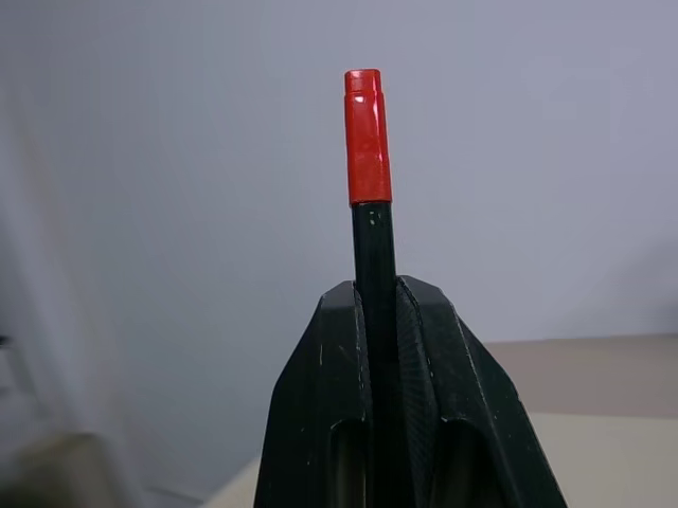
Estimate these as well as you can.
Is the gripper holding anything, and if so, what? Yes, it is holding a slim black stick-like object with a red end, which looks like a marker or pen.
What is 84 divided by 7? 12
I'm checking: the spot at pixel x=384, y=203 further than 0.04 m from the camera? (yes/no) Yes.
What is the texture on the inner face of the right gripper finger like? It has a fine ridged texture.
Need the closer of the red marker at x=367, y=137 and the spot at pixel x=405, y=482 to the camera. The spot at pixel x=405, y=482.
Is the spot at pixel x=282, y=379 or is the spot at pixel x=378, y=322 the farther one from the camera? The spot at pixel x=378, y=322.
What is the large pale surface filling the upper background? A plain wall
